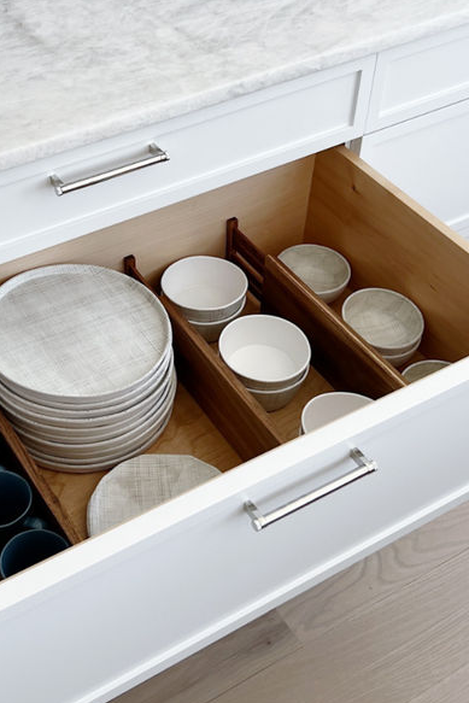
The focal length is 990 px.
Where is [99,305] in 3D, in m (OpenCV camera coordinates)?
(-0.18, -0.06, 1.30)

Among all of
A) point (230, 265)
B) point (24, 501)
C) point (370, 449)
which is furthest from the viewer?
point (230, 265)

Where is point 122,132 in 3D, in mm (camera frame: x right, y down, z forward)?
(-126, -248, 1099)

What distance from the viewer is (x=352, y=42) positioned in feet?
4.05

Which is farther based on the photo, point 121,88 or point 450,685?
point 450,685

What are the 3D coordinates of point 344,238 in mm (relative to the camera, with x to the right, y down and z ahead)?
(162, -168, 1475)

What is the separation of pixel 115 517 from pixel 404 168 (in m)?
0.69

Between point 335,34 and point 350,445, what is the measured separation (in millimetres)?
557

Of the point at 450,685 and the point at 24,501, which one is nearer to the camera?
the point at 24,501

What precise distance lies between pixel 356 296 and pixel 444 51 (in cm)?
36

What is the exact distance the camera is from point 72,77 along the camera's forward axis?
45.1 inches

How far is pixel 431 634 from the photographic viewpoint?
1527 mm

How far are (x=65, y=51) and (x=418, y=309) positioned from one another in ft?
1.94

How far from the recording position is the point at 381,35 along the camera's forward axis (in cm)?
125

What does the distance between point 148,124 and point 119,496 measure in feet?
1.50

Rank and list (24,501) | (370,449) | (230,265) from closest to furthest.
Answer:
(370,449)
(24,501)
(230,265)

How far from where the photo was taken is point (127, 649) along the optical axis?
103 cm

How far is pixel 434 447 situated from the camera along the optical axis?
44.1 inches

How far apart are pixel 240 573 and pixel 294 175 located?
2.12 feet

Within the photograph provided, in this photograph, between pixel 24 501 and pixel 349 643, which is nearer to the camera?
pixel 24 501

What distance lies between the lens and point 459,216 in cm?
167

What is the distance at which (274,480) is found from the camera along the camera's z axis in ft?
3.13

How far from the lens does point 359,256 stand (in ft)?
4.79
